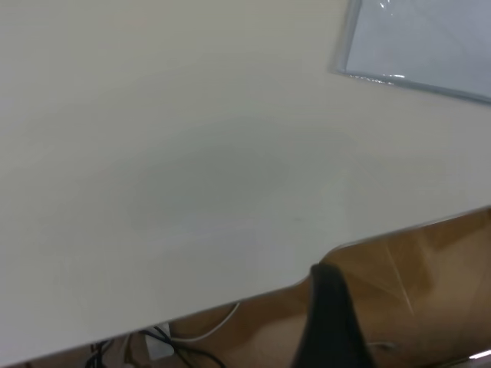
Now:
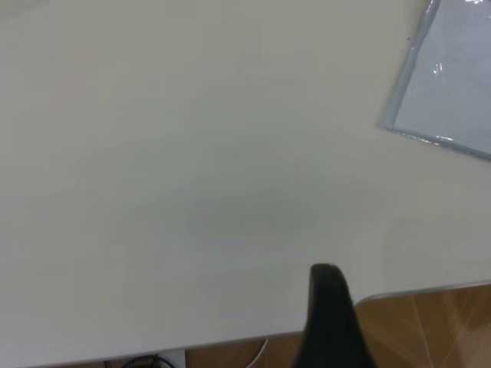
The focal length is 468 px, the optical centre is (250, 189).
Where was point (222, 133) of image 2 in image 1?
[171, 97]
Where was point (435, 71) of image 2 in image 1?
[383, 6]
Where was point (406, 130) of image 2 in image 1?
[358, 73]
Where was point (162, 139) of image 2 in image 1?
[107, 111]
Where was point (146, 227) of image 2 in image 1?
[105, 206]
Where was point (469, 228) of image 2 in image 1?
[429, 164]
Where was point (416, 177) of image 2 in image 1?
[373, 120]
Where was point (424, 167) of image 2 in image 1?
[380, 109]
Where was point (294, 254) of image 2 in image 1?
[261, 214]
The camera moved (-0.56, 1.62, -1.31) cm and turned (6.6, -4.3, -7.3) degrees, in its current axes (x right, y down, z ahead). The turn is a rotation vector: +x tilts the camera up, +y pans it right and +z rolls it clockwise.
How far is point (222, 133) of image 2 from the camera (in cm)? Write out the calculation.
In image 1: (171, 97)
Lens distortion: small
Without the rotation = (171, 97) rotated by (-6.6, 4.3, 7.3) degrees = (216, 146)
Shift in y = 146 - 133 = 13 px
Pixels from centre = 146 - 189 = -43 px
Depth = (focal length * move down - pixels from centre * move ahead) / shift = (468 * 1.62 - (-43) * (-1.31)) / 13 = (758.16 - 56.33) / 13 = 701.83 / 13 = 54.0 cm
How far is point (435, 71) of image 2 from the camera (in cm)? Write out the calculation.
In image 1: (383, 6)
Lens distortion: small
Without the rotation = (383, 6) rotated by (-6.6, 4.3, 7.3) degrees = (435, 82)
Shift in y = 82 - 71 = 11 px
Pixels from centre = 82 - 189 = -107 px
Depth = (focal length * move down - pixels from centre * move ahead) / shift = (468 * 1.62 - (-107) * (-1.31)) / 11 = (758.16 - 140.17) / 11 = 617.99 / 11 = 56.2 cm
